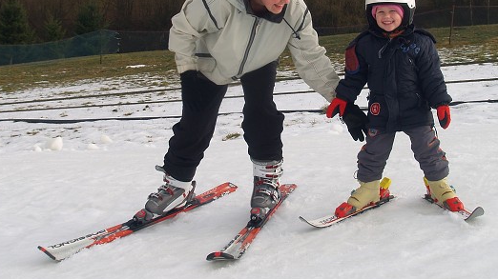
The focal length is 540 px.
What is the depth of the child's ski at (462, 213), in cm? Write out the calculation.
Opposite edges: (423, 198), (484, 213)
Actual size ≈ 33.8 cm
Size in pixels = √((484 - 423)² + (213 - 198)²) = 63 px
Distance = focal length · actual size / size in pixels = 540 · 33.8 / 63 = 289.7 cm
